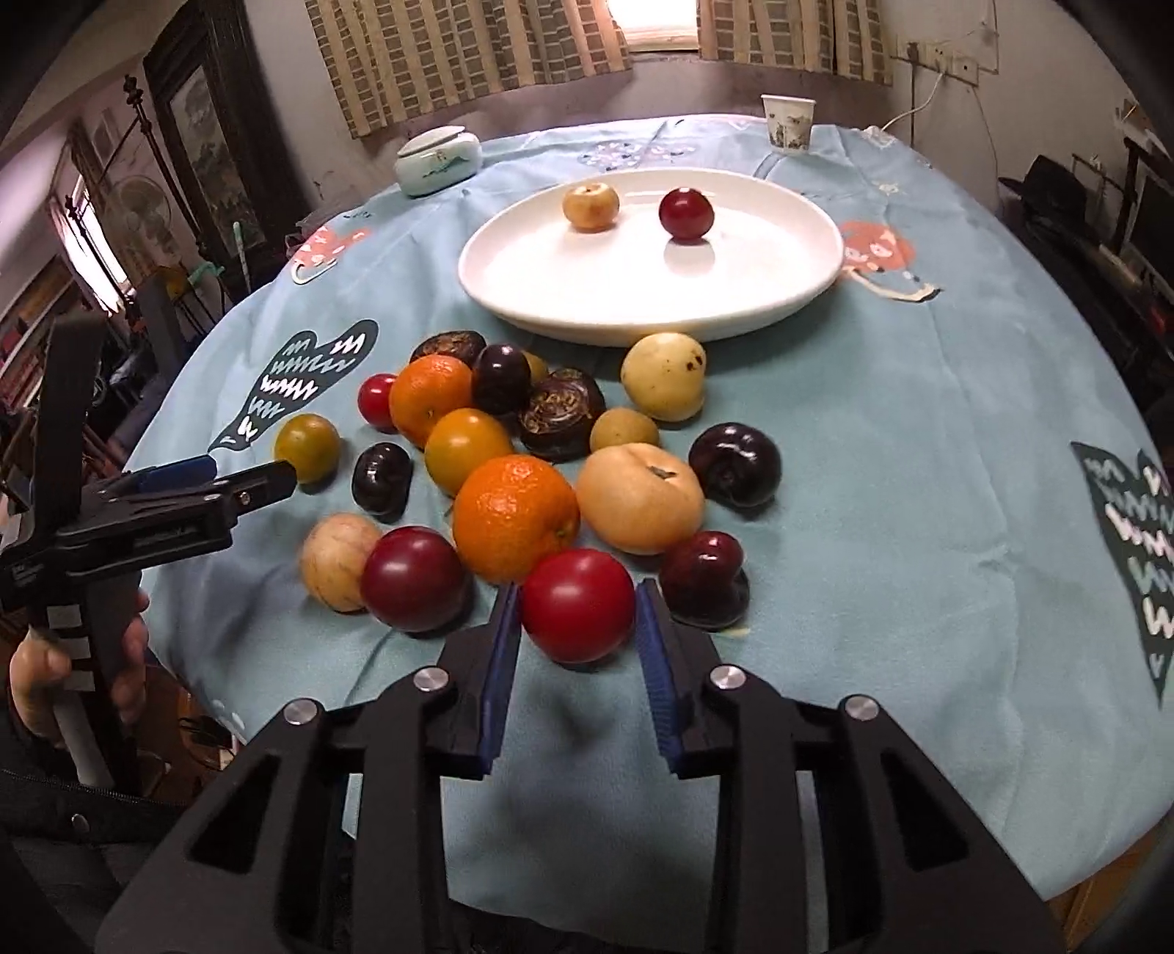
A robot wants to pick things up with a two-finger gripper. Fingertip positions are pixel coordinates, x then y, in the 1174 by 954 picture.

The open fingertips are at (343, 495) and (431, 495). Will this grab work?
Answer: Yes

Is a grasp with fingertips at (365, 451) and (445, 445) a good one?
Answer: No

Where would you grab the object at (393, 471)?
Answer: [[343, 484], [437, 491]]

